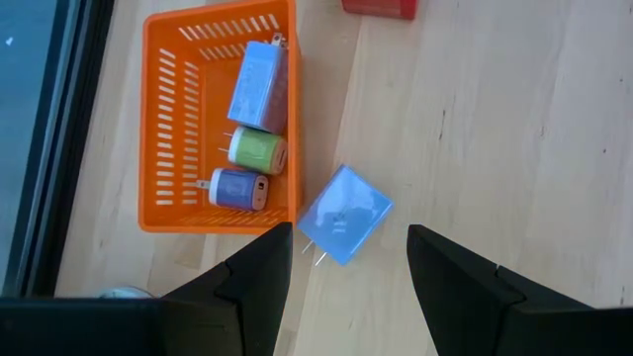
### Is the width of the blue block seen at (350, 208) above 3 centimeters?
yes

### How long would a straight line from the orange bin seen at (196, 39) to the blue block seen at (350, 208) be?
It comes to 17.4 centimeters.

